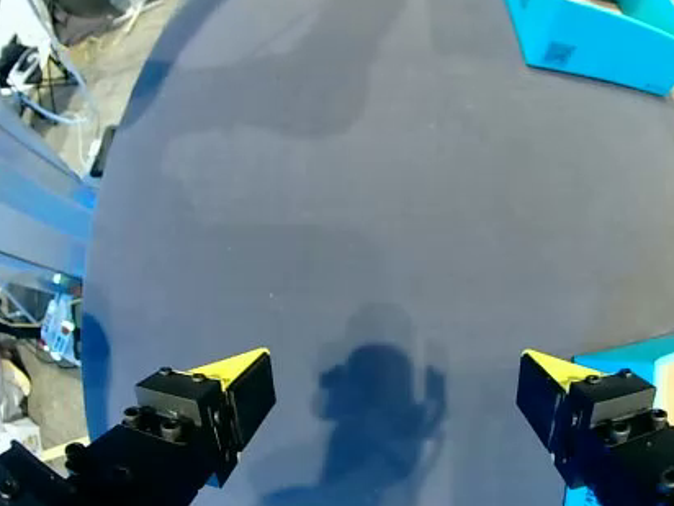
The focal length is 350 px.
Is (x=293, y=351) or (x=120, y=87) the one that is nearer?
(x=293, y=351)

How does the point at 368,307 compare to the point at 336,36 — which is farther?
the point at 336,36

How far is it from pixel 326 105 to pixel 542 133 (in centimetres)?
28.5

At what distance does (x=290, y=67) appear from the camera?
434 mm

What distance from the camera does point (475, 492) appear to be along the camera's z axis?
0.294 m

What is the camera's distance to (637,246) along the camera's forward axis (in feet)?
1.052

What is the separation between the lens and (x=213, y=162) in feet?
1.361

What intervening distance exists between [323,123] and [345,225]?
136 millimetres

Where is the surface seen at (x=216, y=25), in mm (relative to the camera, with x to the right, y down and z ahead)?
(-230, -385, 482)

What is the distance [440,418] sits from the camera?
0.319 meters

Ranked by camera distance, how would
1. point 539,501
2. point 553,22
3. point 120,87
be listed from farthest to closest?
1. point 120,87
2. point 553,22
3. point 539,501

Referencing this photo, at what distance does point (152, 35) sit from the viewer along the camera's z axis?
1.585 meters

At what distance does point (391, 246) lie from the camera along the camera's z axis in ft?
1.194

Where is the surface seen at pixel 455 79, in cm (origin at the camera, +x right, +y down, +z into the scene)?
(15.3, -23.3, 40.0)

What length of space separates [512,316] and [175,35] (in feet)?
2.293

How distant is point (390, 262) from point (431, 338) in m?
0.090

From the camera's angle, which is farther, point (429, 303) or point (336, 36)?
point (336, 36)

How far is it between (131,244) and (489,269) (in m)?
0.448

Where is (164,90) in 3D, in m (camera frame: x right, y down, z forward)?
(-0.289, -0.248, 0.460)

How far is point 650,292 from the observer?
30.6cm

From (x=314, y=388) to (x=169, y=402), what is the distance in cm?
29.0

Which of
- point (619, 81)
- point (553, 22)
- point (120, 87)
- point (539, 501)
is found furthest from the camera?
point (120, 87)

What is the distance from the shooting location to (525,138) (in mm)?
370
